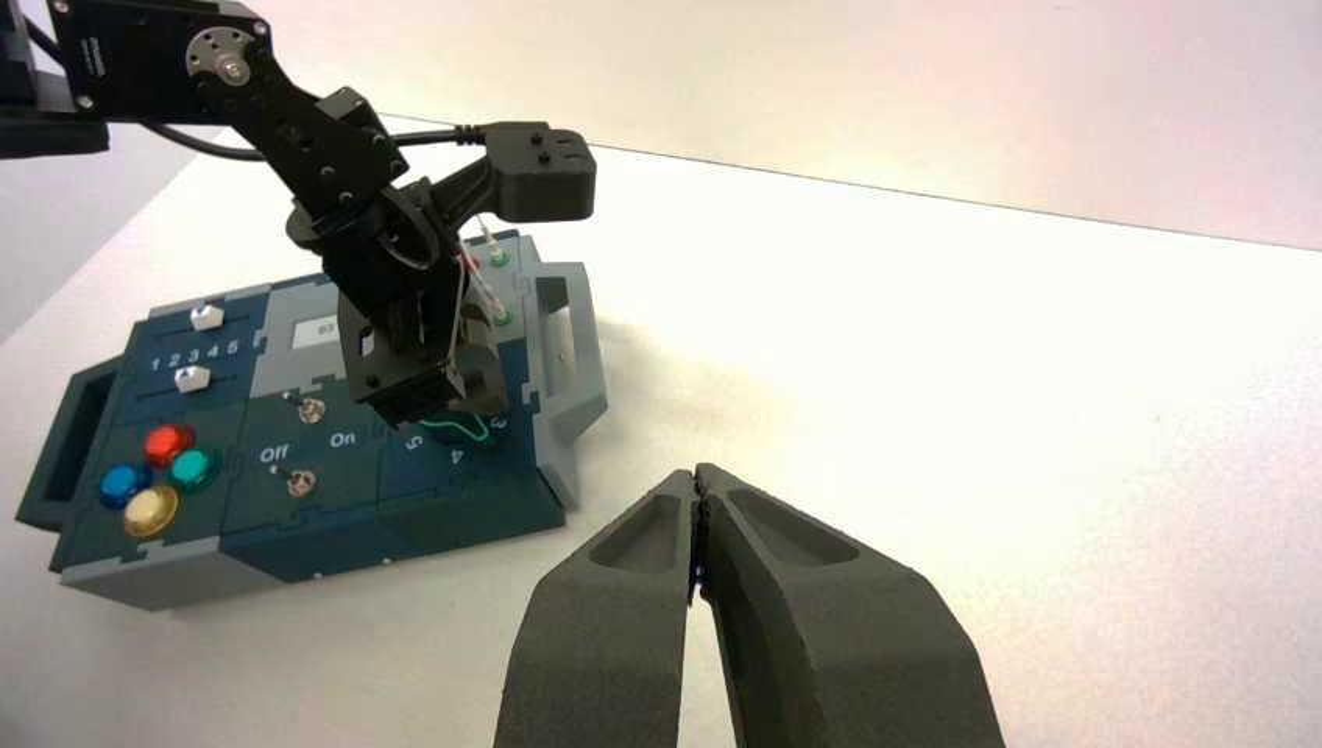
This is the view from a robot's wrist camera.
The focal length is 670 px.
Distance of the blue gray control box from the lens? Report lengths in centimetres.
43.8 centimeters
